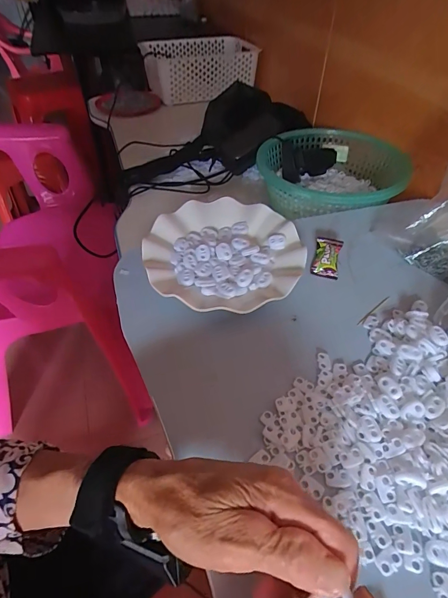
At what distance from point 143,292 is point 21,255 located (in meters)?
0.372

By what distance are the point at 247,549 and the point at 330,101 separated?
0.849m

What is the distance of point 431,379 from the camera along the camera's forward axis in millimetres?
329

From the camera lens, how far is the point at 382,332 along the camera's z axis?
1.207ft

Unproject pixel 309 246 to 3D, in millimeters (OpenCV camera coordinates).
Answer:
(108, -67, 457)

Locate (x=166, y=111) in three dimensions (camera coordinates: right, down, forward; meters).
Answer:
(-0.158, -0.519, 1.002)

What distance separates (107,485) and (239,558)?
87 mm

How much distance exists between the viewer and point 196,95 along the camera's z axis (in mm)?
1012

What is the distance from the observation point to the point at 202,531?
0.179m

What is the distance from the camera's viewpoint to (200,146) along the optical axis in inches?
29.38

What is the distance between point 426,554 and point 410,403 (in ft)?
0.347

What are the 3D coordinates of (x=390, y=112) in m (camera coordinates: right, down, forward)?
(0.340, -0.380, 0.735)

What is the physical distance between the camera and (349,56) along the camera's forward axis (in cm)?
68.6

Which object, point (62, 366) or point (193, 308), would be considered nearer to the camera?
point (193, 308)

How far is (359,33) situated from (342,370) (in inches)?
26.00

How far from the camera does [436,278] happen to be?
0.426 meters

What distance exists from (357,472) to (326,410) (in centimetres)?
5.3

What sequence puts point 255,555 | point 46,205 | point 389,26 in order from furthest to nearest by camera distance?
point 46,205
point 389,26
point 255,555

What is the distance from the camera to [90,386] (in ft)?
4.329

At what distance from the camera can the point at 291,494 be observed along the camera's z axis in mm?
189

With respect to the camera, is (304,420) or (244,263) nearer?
(304,420)

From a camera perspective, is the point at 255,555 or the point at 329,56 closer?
the point at 255,555

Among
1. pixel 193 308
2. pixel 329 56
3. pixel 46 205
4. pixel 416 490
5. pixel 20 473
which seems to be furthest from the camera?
pixel 46 205
